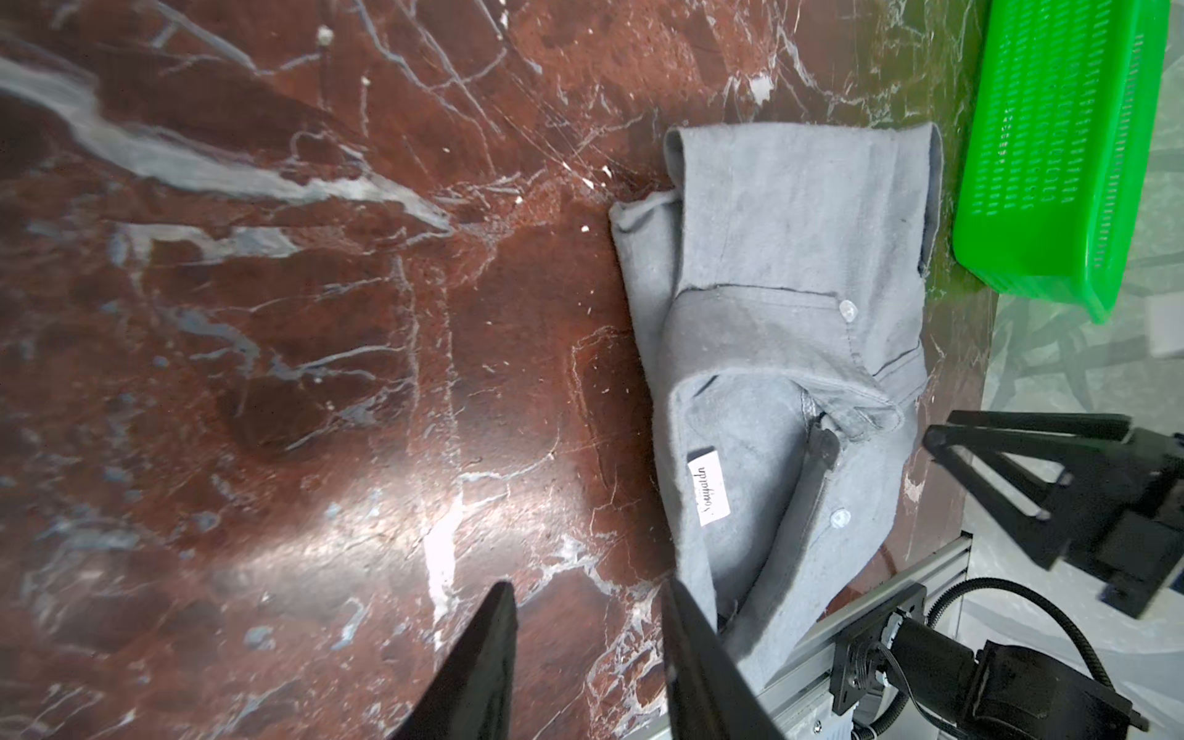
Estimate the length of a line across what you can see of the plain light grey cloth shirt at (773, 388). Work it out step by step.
Real size ≈ 25.8 cm
Opposite edges: (771, 676), (776, 123)
Size in pixels = √((776 - 771)² + (676 - 123)²) = 553 px
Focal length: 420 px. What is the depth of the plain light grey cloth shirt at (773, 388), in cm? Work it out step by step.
Depth = focal length × real size / size in pixels = 420 × 25.8 / 553 = 19.6 cm
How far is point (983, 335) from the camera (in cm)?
53.1
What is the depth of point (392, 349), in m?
0.14
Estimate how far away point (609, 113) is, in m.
0.17
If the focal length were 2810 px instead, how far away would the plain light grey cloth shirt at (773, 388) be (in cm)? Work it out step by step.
Depth = focal length × real size / size in pixels = 2810 × 25.8 / 553 = 131.1 cm
